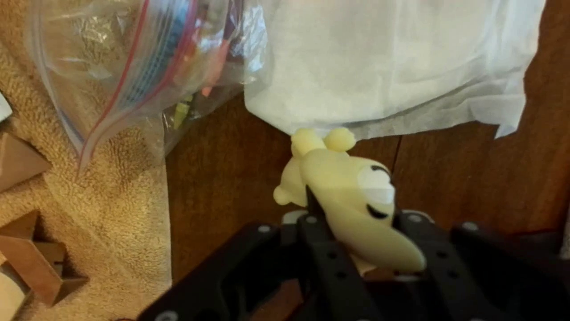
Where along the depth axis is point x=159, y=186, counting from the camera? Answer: Point x=159, y=186 sits about 22.0 cm away.
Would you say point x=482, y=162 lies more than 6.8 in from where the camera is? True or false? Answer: True.
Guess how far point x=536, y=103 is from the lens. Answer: Maybe 22.7 cm.
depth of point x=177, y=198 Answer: Its depth is about 22.9 cm.
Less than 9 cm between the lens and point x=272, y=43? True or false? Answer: False.
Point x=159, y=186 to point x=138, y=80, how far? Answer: Close to 10.3 cm.
